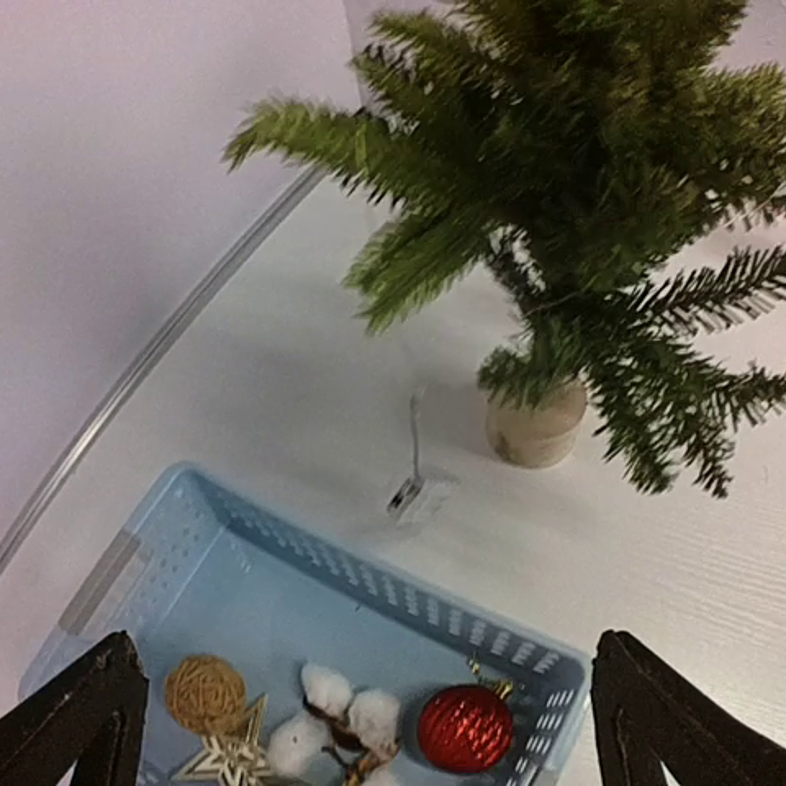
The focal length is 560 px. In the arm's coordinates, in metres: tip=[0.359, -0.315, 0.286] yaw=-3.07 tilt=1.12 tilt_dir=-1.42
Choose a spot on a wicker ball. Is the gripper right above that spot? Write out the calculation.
Wicker ball: at (203, 693)
Spot straight below the gripper: (432, 729)
Offset right in the image ≈ -0.142 m
Offset up in the image ≈ 0.018 m
Image right, in the arm's axes = (cos(yaw), sin(yaw)) = (cos(-3.07), sin(-3.07)) = (-0.997, -0.072)
Image up, in the arm's axes = (-sin(yaw), cos(yaw)) = (0.072, -0.997)
Move = offset right × image right + offset up × image up = -0.142 × (-0.997, -0.072) + 0.018 × (0.072, -0.997) = (0.143, -0.008) m
Goal = tip + move = (0.359, -0.315) + (0.143, -0.008) = (0.502, -0.323) m
Distance to move = √(0.143² + (-0.008)²) = 0.143 m
Lined up (within 0.02 m)? 0.143 ≥ 0.02, so no
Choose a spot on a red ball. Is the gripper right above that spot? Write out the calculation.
Red ball: at (464, 729)
Spot straight below the gripper: (432, 729)
Offset right in the image ≈ 0.017 m
Offset up in the image ≈ -0.001 m
Image right, in the arm's axes = (cos(yaw), sin(yaw)) = (cos(-3.07), sin(-3.07)) = (-0.997, -0.072)
Image up, in the arm's axes = (-sin(yaw), cos(yaw)) = (0.072, -0.997)
Move = offset right × image right + offset up × image up = 0.017 × (-0.997, -0.072) + (-0.001) × (0.072, -0.997) = (-0.017, 0.000) m
Goal = tip + move = (0.359, -0.315) + (-0.017, 0.000) = (0.342, -0.315) m
Distance to move = √((-0.017)² + 0.000²) = 0.017 m
Lined up (within 0.02 m)? 0.017 < 0.02, so yes
